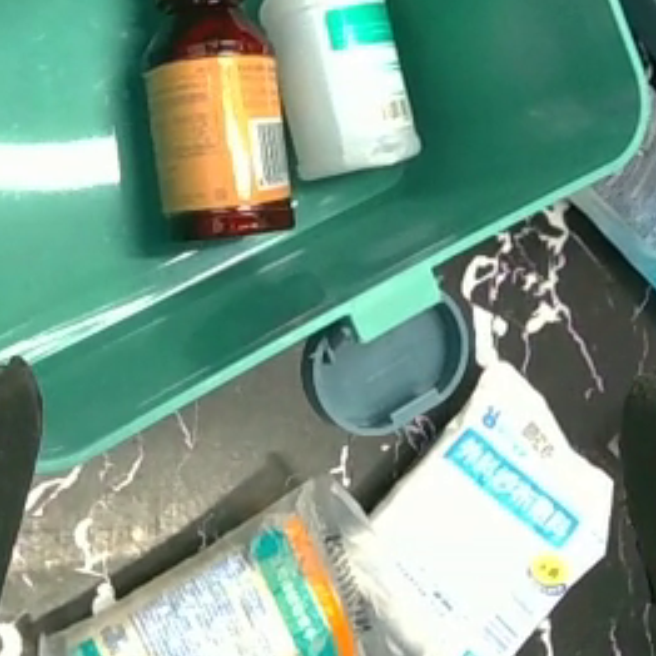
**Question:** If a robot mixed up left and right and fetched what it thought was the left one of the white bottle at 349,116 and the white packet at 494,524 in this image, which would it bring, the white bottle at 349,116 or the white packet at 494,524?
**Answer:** the white packet

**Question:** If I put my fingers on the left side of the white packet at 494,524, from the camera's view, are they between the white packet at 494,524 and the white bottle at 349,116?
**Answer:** yes

